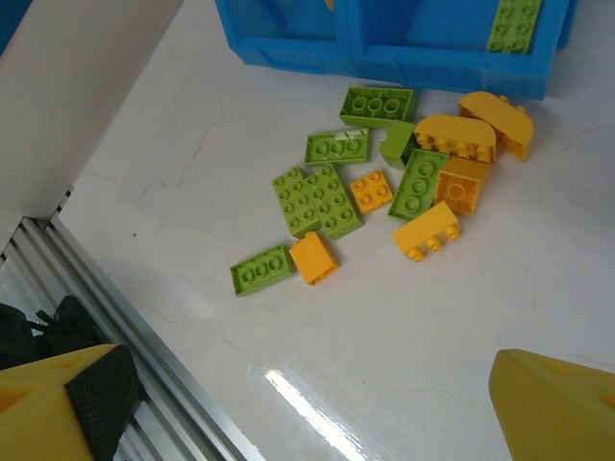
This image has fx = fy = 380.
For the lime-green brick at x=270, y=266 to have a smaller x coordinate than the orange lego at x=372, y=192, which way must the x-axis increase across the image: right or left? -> right
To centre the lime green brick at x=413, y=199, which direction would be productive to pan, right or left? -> right
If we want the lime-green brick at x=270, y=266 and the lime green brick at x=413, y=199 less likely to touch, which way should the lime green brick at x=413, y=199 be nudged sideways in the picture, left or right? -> right
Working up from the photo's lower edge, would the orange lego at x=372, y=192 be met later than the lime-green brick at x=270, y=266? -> yes
